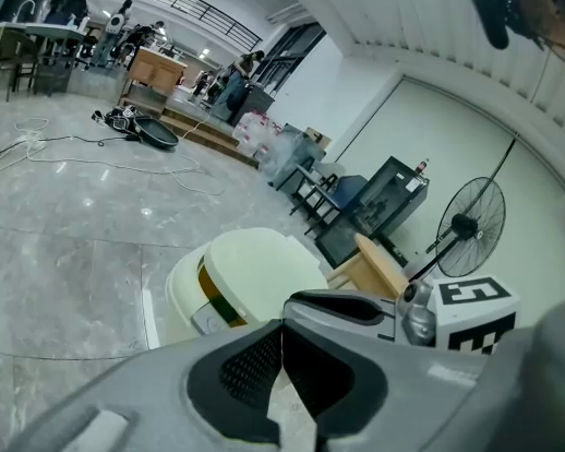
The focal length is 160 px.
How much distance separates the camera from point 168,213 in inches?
28.66

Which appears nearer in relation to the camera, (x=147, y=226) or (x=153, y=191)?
(x=147, y=226)

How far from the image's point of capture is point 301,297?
0.16 meters

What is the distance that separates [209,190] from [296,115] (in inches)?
101.88

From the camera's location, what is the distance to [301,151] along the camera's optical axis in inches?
79.09

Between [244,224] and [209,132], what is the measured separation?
1778mm

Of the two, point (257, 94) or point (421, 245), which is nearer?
point (421, 245)

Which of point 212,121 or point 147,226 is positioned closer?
point 147,226

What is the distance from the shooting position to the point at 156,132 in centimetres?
116.6

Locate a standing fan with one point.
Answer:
[467,230]

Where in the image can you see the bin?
(250, 280)

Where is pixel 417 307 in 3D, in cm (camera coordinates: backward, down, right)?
(-10.7, 6.8, 11.6)

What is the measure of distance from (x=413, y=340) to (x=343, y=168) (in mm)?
2238

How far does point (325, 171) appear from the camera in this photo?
2133 millimetres

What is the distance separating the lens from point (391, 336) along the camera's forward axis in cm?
9.3

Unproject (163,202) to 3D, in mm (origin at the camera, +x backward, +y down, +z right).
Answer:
(-757, -132, -626)

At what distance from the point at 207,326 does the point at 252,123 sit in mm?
2604

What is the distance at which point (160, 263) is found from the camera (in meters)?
0.52

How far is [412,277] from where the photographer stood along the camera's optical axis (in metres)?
1.10
